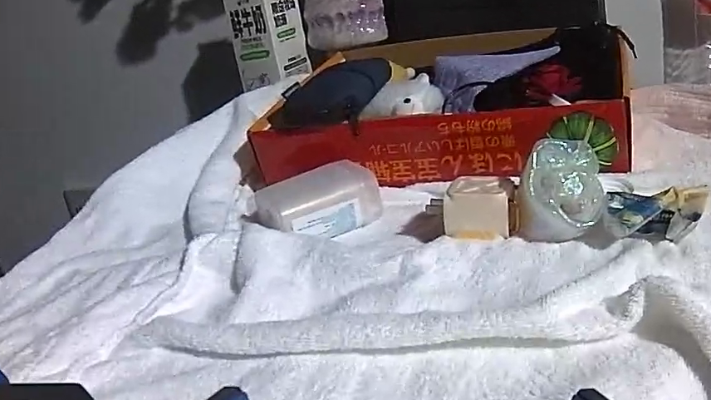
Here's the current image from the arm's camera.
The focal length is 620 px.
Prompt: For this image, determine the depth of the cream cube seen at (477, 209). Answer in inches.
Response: It's 15.5 inches away.

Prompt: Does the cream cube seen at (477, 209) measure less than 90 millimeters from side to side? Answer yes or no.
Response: yes

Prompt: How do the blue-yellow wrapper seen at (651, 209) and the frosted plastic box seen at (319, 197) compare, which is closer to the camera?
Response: The blue-yellow wrapper.

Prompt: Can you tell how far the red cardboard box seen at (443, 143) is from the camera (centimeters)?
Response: Close to 47.7 centimeters.

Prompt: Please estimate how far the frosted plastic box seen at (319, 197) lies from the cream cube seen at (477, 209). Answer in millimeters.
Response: Around 125 millimeters.

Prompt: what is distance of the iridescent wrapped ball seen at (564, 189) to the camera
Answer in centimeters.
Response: Looks like 36.7 centimeters.

